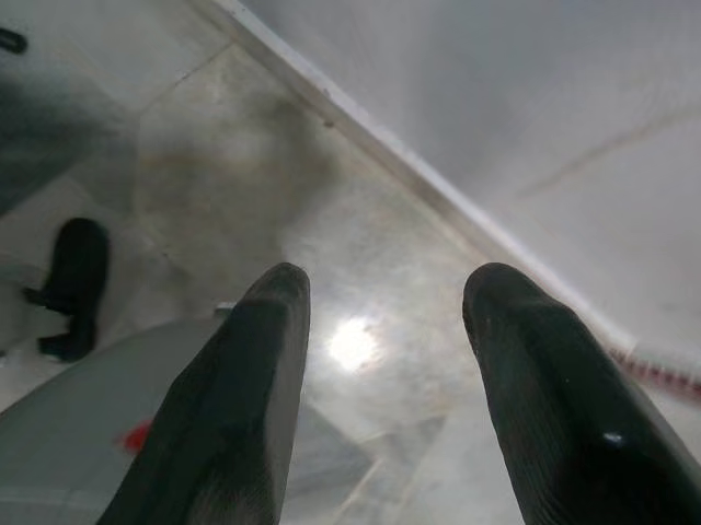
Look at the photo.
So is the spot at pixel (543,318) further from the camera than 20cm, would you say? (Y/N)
N
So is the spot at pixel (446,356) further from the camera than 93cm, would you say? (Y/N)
N
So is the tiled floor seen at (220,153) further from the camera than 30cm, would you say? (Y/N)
Y
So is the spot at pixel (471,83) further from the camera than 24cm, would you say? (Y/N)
Y
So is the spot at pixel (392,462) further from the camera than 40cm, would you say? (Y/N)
Y
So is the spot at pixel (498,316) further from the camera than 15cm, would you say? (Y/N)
N
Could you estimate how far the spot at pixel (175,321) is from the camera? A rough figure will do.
approx. 62cm
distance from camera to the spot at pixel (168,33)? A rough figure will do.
approx. 60cm
